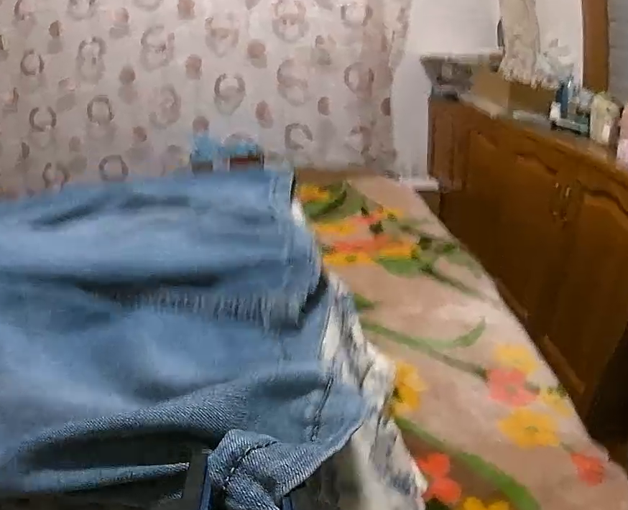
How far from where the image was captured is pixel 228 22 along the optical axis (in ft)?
5.852

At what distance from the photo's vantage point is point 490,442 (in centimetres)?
52.3

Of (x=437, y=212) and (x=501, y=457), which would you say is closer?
(x=501, y=457)

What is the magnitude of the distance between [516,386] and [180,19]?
188.8 cm

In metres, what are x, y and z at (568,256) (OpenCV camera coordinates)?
(0.747, -0.038, 1.166)

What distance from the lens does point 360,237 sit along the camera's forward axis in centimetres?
109.8

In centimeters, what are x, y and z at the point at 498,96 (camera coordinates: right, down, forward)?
(70.0, -62.4, 152.3)

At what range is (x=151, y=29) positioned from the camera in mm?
1732

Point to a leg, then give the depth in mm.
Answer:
[249,470], 97 mm

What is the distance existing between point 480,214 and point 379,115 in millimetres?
670

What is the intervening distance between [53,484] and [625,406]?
1.354 metres

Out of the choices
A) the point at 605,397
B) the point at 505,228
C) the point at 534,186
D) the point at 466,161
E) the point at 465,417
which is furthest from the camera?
the point at 466,161

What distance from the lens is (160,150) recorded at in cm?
197.4

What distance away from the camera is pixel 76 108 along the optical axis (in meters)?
1.810

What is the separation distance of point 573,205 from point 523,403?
0.787 metres

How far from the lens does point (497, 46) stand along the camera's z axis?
76.32 inches

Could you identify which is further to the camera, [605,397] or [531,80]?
[531,80]

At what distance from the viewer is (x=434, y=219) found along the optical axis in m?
1.249
